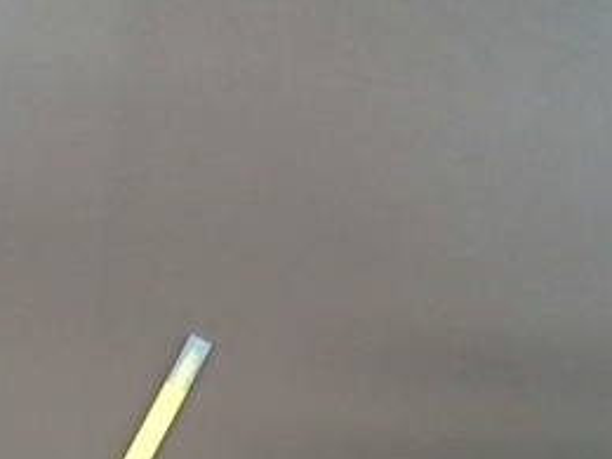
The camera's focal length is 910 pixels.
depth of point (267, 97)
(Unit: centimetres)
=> 57.7
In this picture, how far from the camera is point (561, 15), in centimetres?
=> 59.8
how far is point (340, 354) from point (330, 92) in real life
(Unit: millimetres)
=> 169
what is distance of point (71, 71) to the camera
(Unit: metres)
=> 0.558
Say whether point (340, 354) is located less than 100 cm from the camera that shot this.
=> Yes
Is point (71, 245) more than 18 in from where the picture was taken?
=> Yes
